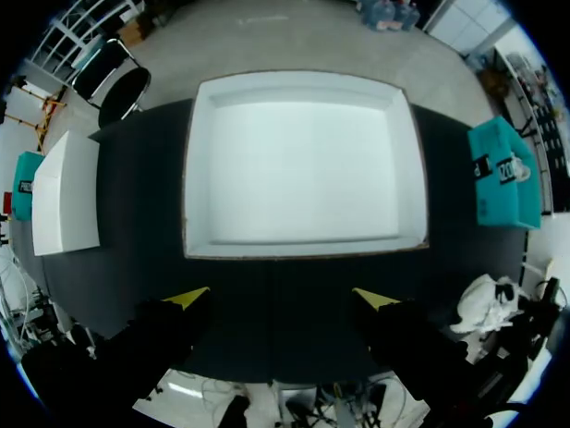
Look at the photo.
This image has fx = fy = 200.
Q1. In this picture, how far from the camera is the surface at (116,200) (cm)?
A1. That's 34.9cm.

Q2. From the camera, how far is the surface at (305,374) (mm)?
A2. It's 342mm away.

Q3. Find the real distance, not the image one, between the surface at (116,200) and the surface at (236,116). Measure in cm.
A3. Just about 35.5cm.

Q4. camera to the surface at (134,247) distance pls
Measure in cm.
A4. Roughly 34.7cm.

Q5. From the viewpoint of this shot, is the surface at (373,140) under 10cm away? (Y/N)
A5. N.

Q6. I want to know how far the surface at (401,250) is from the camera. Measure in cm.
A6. Estimated at 24.6cm.

